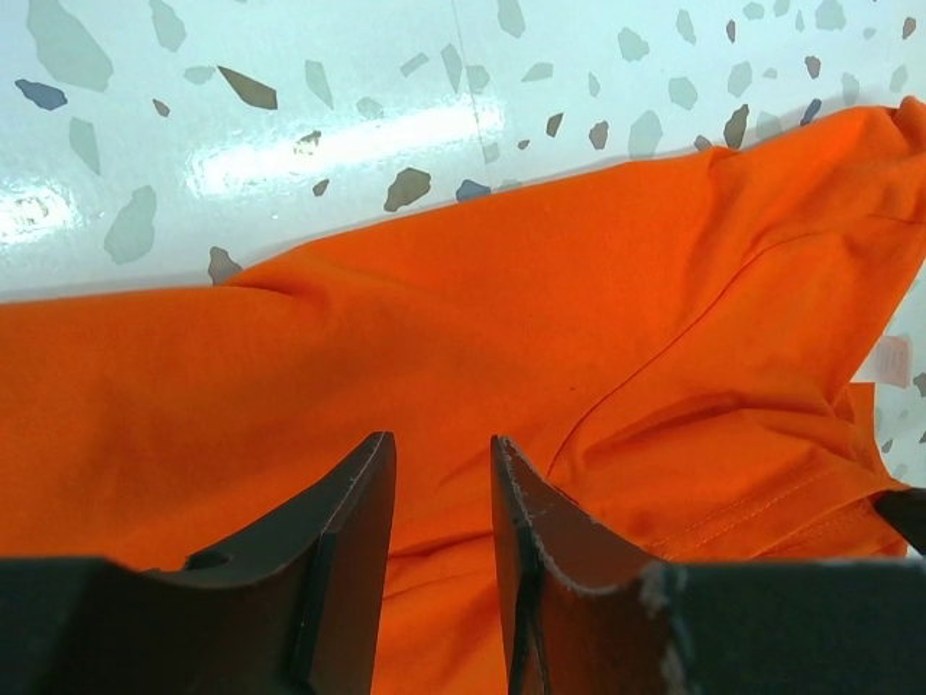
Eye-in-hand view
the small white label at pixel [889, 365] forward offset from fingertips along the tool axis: 10.5 centimeters.
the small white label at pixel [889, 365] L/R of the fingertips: Right.
